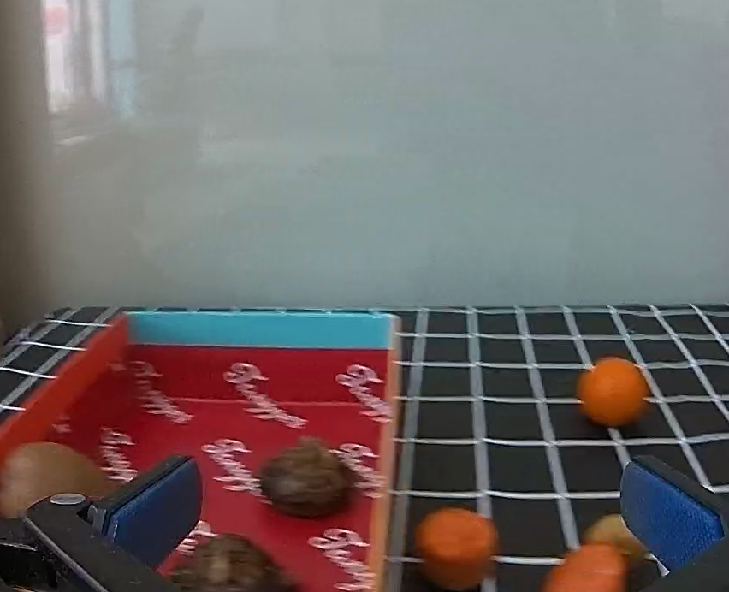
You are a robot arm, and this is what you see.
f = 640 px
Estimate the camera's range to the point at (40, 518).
8.6 centimetres
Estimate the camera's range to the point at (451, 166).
51.7 centimetres
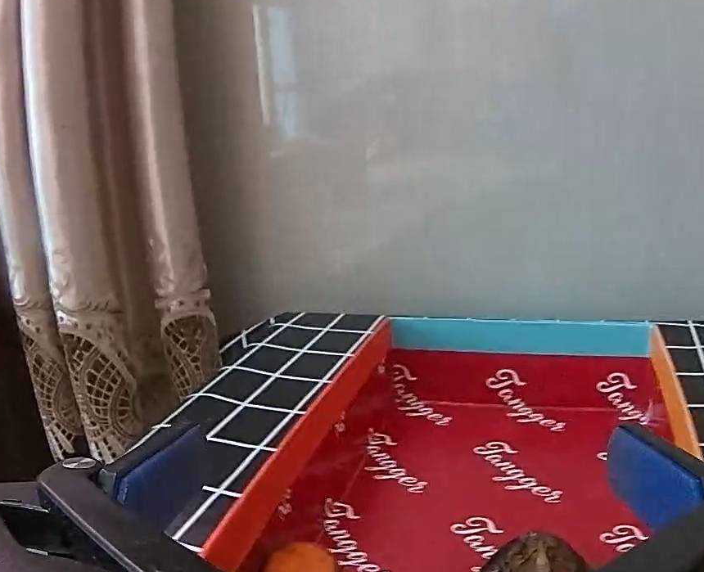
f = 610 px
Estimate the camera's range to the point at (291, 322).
55.8 centimetres
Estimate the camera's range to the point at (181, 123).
56.1 centimetres
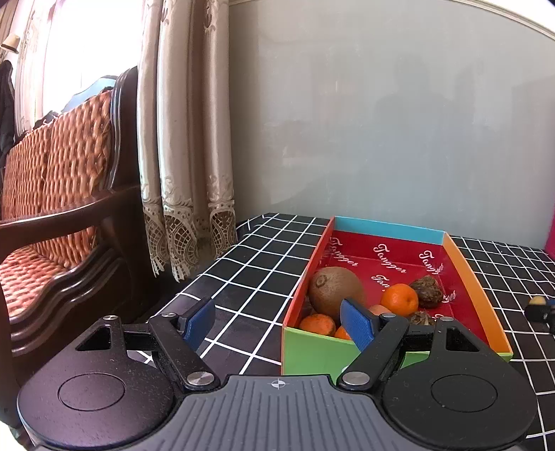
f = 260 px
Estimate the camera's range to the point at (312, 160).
54.4 centimetres
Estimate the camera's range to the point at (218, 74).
47.2 centimetres
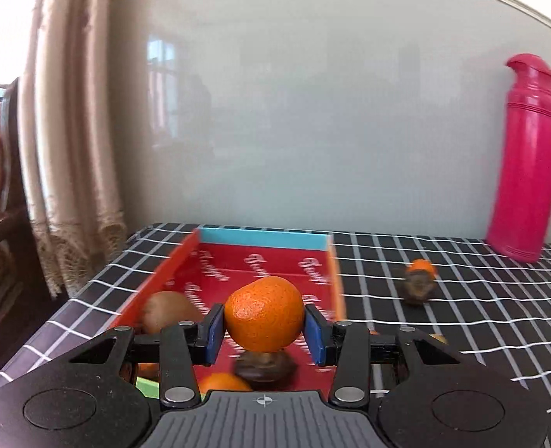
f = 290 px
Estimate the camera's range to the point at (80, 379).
5.4 centimetres
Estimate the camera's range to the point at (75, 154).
45.5 centimetres
